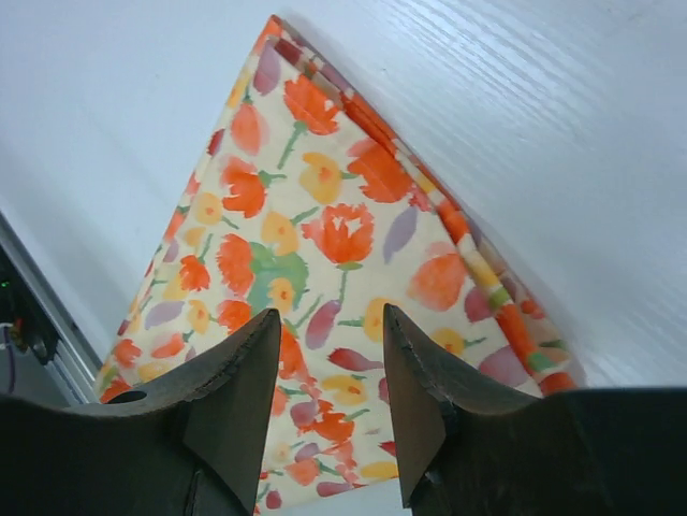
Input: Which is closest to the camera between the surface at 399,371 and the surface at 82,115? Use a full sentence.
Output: Comparing how far the surface at 399,371 and the surface at 82,115 are from the camera, the nearer is the surface at 399,371.
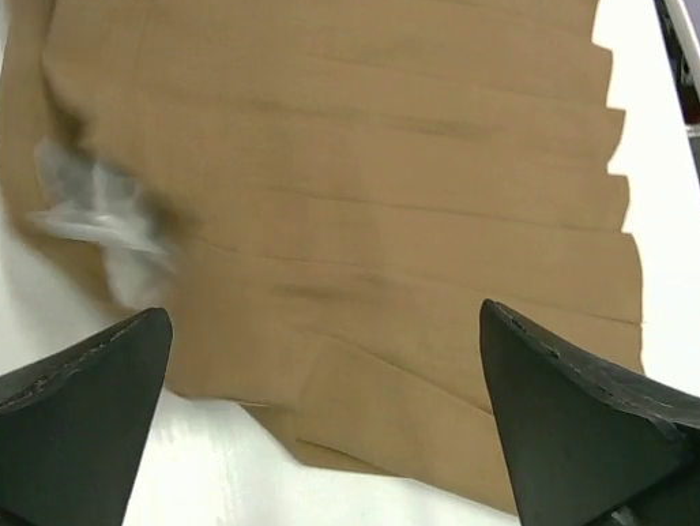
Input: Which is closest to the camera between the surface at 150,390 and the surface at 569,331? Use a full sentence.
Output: Comparing how far the surface at 150,390 and the surface at 569,331 are from the camera, the nearer is the surface at 150,390.
